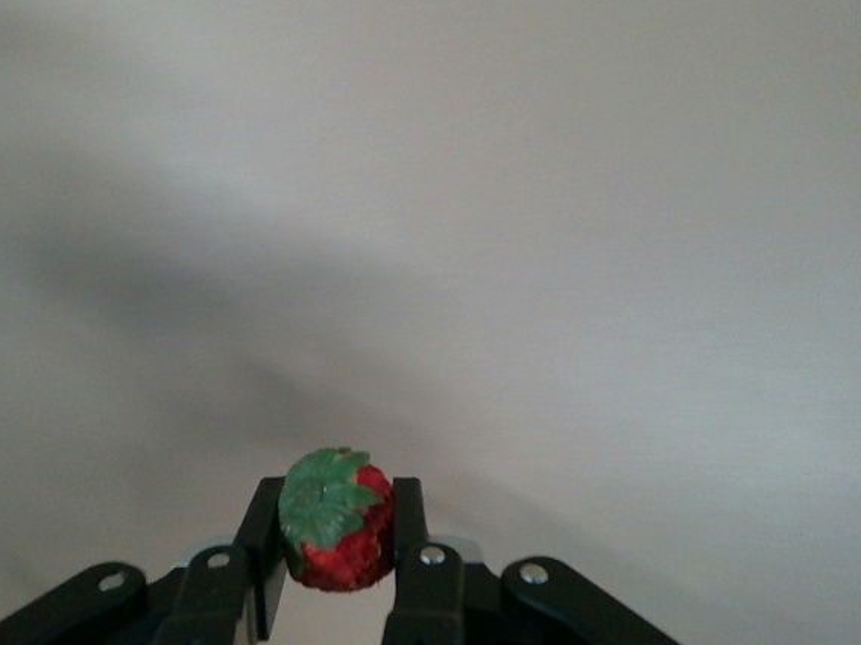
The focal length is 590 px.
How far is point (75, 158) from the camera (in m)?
0.260
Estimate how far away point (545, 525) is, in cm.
22.0
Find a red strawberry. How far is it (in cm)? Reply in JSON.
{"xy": [336, 506], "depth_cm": 13.4}
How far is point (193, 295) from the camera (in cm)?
24.7
